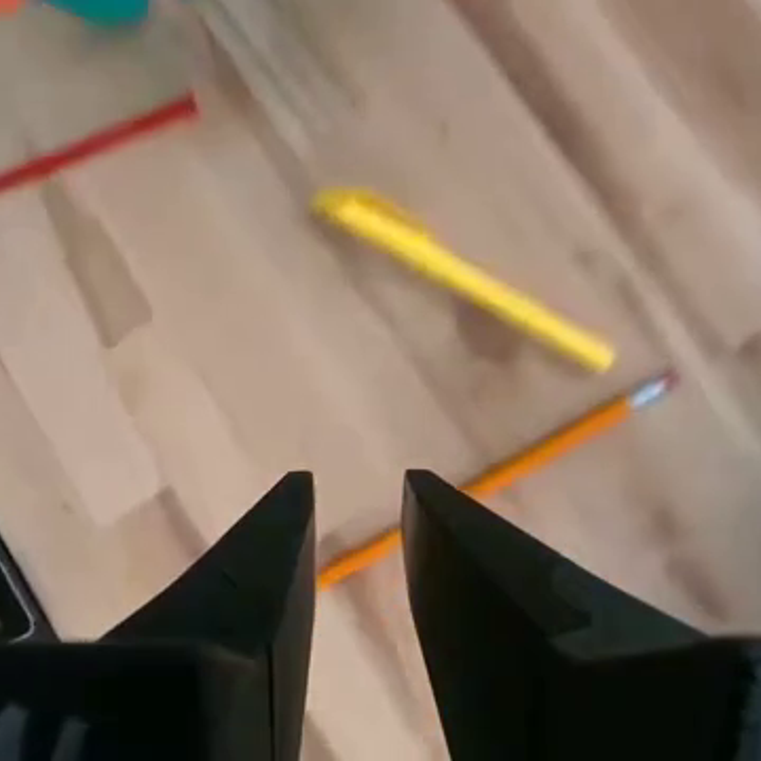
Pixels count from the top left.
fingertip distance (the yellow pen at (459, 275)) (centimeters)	18.7
